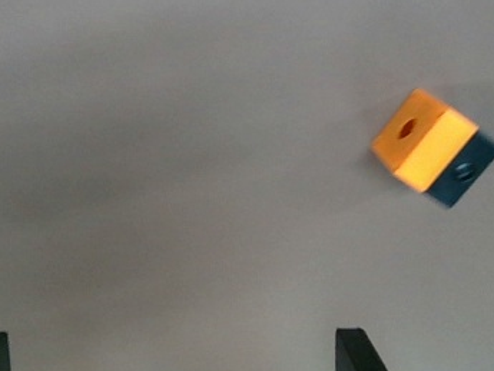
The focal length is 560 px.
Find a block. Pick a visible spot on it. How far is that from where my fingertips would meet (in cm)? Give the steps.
Where the fingertips would meet: at (173, 338), depth ~ 16.4 cm
Block: at (430, 145), depth ~ 46.5 cm
Ahead = object depth - fingertip depth = 46.5 - 16.4 = 30.1 cm
Right of the fingertips ~ 19.6 cm
Down from the fingertips ~ -5.3 cm
Total distance = sqrt(ahead**2 + right**2 + down**2) = sqrt(30.1**2 + 19.6**2 + (-5.3)**2) = 36.3 cm
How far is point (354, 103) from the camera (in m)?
0.53
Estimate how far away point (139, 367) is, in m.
0.63
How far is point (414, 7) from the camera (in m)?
0.50
